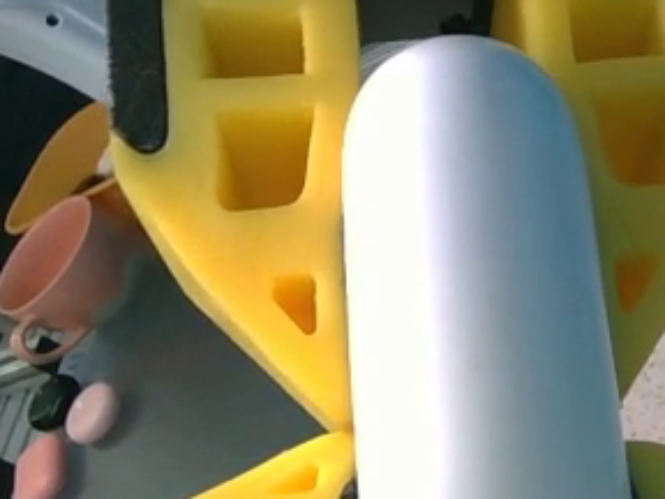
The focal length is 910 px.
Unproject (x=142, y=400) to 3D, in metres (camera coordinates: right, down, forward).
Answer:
(-0.146, 0.117, 0.763)

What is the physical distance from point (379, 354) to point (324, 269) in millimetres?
21

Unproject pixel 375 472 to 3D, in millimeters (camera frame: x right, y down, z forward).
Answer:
(3, 16, 70)

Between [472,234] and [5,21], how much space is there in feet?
1.224

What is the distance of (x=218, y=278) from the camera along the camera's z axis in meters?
0.092

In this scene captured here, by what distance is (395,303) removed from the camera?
7.1cm

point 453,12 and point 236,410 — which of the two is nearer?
point 453,12

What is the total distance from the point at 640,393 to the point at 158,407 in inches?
16.11

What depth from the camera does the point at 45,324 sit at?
835 mm

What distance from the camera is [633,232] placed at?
9.1 centimetres

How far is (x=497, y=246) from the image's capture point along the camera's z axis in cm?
7.0

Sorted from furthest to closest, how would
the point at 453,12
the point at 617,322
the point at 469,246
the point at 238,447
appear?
the point at 238,447, the point at 453,12, the point at 617,322, the point at 469,246

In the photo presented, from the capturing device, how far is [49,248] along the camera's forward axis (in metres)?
0.886

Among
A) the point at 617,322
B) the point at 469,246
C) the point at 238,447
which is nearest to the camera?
the point at 469,246

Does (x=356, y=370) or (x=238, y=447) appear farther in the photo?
(x=238, y=447)

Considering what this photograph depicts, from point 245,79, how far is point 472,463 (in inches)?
1.86

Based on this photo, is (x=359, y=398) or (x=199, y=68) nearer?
(x=359, y=398)

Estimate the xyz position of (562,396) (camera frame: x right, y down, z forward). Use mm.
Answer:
(17, 11, 67)

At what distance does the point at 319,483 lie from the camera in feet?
0.273

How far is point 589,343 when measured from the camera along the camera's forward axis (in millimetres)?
70

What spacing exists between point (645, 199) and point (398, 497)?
0.043 metres

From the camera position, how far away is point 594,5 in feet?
0.308

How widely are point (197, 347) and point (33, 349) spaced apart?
17.0 cm
